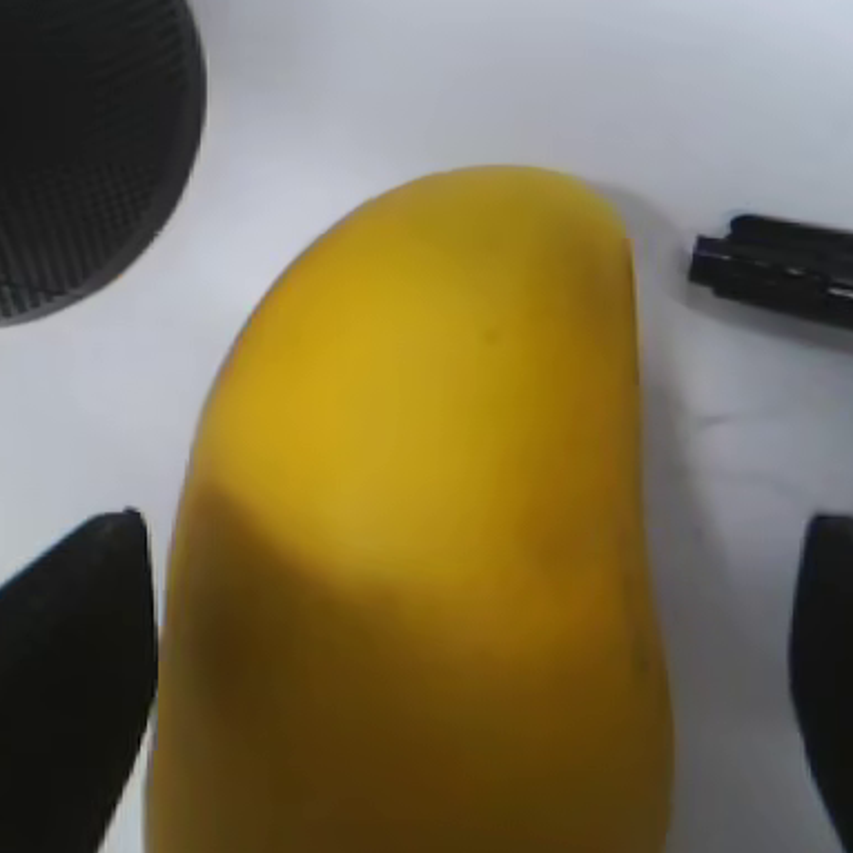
Euclidean distance to the mango at (422, 544) from fingertips (inches) = 1
